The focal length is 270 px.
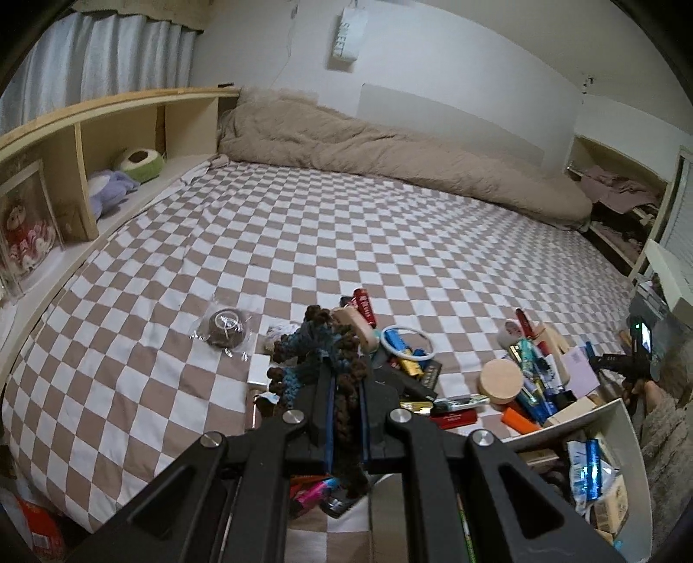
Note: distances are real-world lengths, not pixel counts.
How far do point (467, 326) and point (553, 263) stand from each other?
0.621m

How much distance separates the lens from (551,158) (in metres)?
1.131

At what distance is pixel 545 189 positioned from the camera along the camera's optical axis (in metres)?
0.979

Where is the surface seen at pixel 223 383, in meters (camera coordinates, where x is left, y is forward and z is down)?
(0.131, 0.259, 0.094)

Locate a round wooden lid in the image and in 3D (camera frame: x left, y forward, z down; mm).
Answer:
[501, 381], at (-214, 303, 115)

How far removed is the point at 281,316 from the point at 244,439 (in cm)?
30.7

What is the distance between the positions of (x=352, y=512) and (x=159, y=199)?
751 millimetres

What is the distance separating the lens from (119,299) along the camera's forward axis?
11.53 inches

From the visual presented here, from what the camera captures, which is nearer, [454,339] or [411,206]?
[454,339]

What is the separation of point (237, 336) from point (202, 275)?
6.32 inches

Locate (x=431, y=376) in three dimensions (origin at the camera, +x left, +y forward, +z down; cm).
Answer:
(-11.2, 31.8, 10.3)

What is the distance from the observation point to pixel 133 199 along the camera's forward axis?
0.493 metres

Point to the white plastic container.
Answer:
(637, 454)

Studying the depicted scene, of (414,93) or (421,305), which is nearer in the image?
(421,305)

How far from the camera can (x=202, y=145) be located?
0.825m

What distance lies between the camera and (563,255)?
0.779m

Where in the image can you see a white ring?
(409, 344)

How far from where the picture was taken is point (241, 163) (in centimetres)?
86.2

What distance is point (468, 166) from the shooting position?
3.166ft

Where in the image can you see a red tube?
(364, 305)
